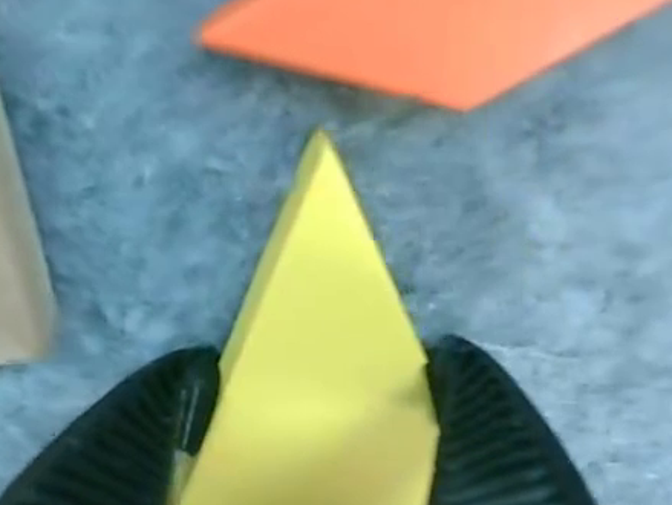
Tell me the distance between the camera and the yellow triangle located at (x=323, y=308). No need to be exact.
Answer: 10 centimeters
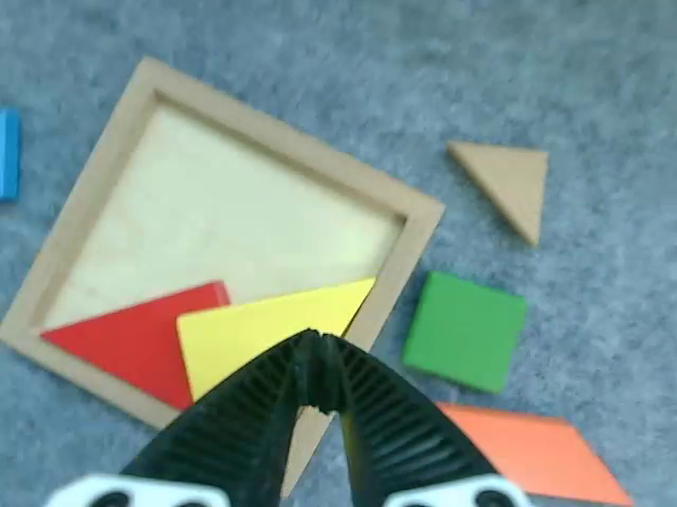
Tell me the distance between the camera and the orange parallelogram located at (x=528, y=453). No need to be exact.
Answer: 16 centimeters
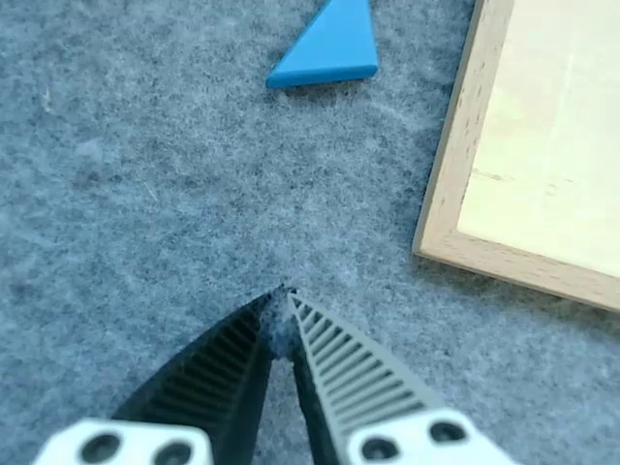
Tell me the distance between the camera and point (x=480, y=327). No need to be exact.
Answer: 13 centimeters
